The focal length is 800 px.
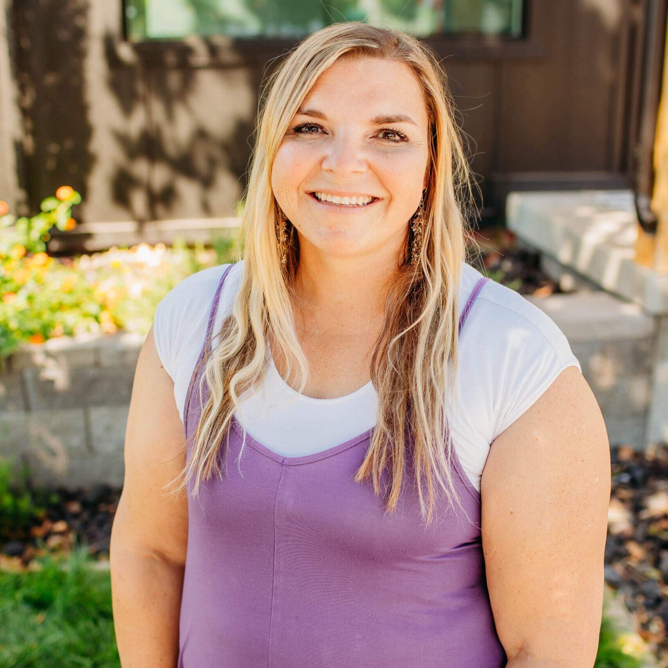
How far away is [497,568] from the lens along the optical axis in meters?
1.51

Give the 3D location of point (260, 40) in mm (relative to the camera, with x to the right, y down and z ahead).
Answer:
(-517, -2064, 5621)

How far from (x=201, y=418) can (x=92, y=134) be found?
14.7 ft

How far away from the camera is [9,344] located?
3.54m

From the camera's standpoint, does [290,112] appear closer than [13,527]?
Yes

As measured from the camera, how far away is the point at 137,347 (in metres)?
3.66

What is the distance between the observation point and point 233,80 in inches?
224

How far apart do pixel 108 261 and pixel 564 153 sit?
138 inches

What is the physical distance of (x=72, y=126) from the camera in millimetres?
5574

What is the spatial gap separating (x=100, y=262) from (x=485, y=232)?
284cm

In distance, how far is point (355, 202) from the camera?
1607mm

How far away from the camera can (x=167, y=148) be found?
5719mm

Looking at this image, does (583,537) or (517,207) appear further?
(517,207)

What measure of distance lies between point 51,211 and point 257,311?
13.4 ft

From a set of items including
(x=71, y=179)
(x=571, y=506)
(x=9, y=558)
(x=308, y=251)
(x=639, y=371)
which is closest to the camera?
(x=571, y=506)

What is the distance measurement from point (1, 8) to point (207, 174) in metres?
1.68

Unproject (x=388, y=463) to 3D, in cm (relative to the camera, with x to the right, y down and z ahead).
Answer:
(10, 24, 149)

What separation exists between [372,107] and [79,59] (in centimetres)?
451

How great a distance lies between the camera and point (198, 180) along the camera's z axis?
5816 millimetres

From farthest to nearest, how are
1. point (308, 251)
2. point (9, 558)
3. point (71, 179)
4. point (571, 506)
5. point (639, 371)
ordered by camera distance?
point (71, 179) > point (639, 371) > point (9, 558) > point (308, 251) > point (571, 506)

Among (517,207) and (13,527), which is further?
(517,207)

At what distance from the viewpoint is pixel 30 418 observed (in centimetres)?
369

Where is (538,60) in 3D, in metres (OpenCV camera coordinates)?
(1.52, -2.03, 5.92)
